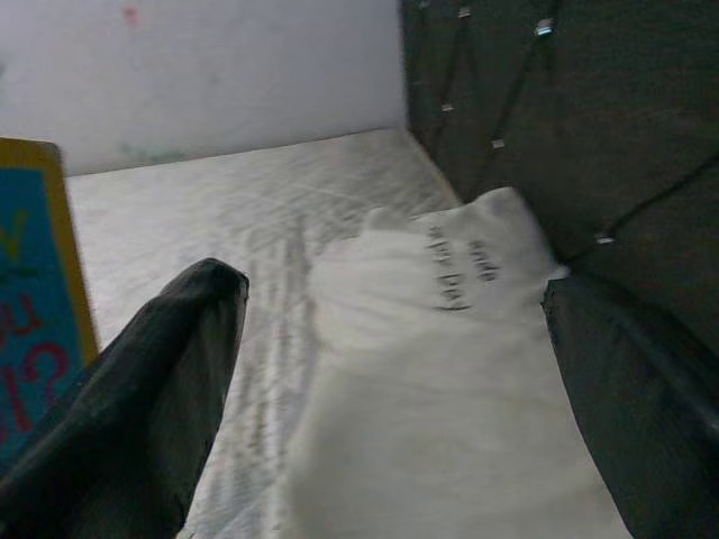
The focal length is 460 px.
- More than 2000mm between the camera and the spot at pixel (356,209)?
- no
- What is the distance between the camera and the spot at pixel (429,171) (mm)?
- 1084mm
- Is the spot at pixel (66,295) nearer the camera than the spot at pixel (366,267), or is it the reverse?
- the spot at pixel (66,295)
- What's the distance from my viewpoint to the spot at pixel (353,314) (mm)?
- 480mm
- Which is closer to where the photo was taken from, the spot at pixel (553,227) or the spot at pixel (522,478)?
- the spot at pixel (522,478)
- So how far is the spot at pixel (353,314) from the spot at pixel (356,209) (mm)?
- 524mm
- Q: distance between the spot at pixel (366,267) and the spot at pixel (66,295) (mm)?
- 327mm
